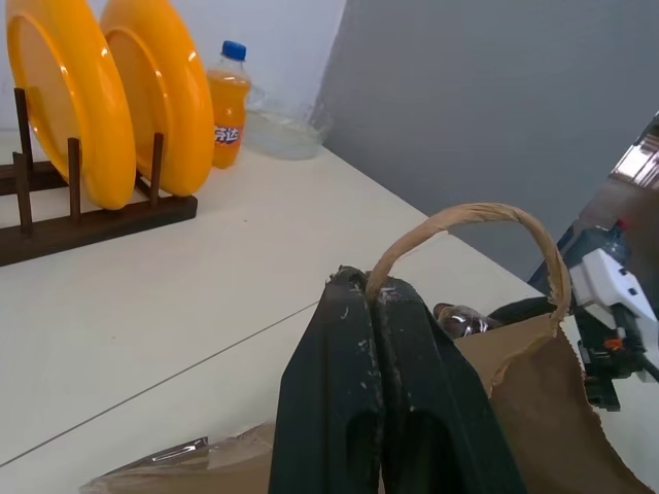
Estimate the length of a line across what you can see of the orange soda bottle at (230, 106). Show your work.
Real size ≈ 14.7 cm
Endpoints: (226, 40), (234, 160)
Apparent size = √((234 − 226)² + (160 − 40)²) = 120 px
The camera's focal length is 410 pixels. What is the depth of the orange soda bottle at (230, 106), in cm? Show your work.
Distance from the camera = focal length × real size / apparent size = 410 × 14.7 / 120 = 50.2 cm
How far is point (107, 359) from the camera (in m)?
0.276
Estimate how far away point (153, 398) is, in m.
0.264
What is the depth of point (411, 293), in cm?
8.0
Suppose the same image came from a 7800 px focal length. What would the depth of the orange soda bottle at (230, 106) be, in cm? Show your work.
Distance from the camera = focal length × real size / apparent size = 7800 × 14.7 / 120 = 955.5 cm
